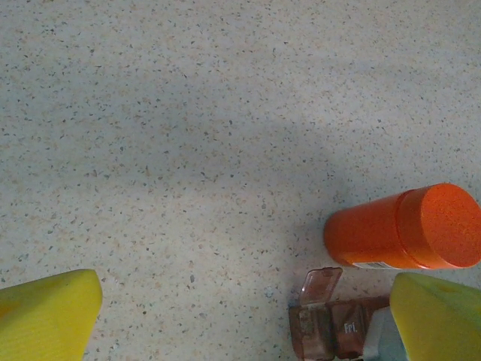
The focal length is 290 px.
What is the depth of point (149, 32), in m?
0.279
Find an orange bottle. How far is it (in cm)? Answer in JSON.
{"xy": [426, 227], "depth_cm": 16.6}
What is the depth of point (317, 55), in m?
0.326
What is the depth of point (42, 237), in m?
0.210
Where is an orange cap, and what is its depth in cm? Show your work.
Pixel: (438, 216)
Endpoints: (438, 184), (438, 268)
Size in pixels = 268 - 184 = 84 px
Real size: about 4.9 cm
Distance = focal length * real size / size in pixels = 290 * 4.9 / 84 = 16.9 cm
